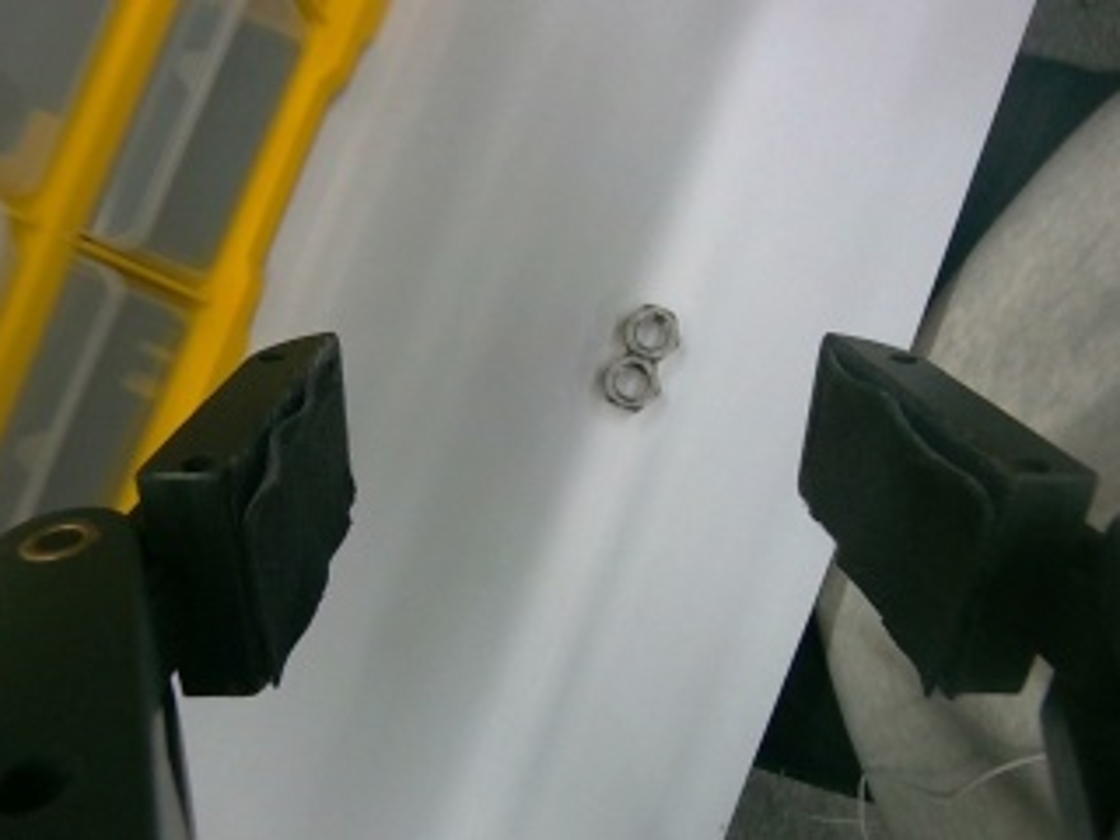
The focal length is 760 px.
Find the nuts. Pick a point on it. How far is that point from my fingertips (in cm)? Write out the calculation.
Where the fingertips would meet: at (597, 463), depth ≈ 11.2 cm
Nuts: at (638, 358), depth ≈ 30.1 cm
Forward = object depth − fingertip depth = 30.1 − 11.2 = 18.9 cm
Right of the fingertips ≈ 3.4 cm
Down from the fingertips ≈ -3.0 cm
Straight-line distance = √(forward² + right² + down²) = √(18.9² + 3.4² + (-3.0)²) = 19.4 cm
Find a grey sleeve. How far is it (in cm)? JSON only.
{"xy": [1118, 260], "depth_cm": 31.7}
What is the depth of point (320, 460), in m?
0.10
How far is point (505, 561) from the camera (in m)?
0.31
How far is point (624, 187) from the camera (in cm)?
31.6
